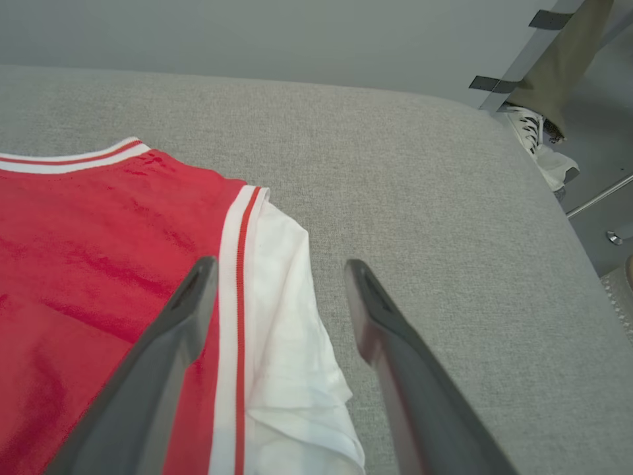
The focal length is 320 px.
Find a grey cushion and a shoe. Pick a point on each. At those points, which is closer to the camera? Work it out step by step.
Grey cushion: at (399, 173), depth ≈ 24.4 cm
Shoe: at (558, 167), depth ≈ 59.0 cm
Comparison: 24.4 < 59.0
Closer: grey cushion
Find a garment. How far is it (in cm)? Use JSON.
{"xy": [22, 254], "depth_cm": 16.8}
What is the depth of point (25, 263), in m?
0.167
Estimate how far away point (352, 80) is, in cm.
46.8
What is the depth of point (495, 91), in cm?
46.7
